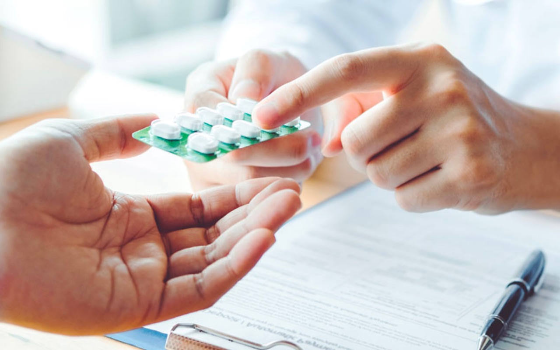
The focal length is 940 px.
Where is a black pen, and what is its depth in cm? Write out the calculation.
Pixel: (513, 299)
Edge pixels: (479, 349), (543, 253)
Apparent size = sqrt((543 - 479)^2 + (349 - 253)^2) = 115 px
True size ≈ 7.5 cm
Depth = focal length * true size / apparent size = 940 * 7.5 / 115 = 61.3 cm
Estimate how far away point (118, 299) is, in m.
0.510
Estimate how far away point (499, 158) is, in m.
0.640
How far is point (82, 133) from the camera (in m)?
0.565
